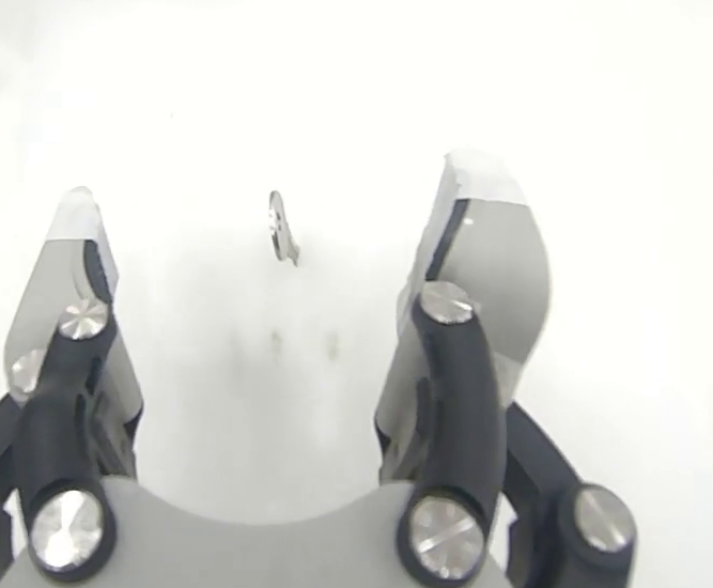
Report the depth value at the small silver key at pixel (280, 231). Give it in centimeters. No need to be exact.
About 17 cm from the camera.
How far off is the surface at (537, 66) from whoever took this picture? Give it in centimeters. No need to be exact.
Approximately 19 cm.
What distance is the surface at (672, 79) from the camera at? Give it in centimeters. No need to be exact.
The surface at (672, 79) sits about 19 cm away.
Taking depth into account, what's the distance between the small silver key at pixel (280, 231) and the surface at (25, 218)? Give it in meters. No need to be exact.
About 0.09 m apart.
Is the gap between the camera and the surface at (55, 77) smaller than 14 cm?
no
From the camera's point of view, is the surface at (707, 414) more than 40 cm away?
no
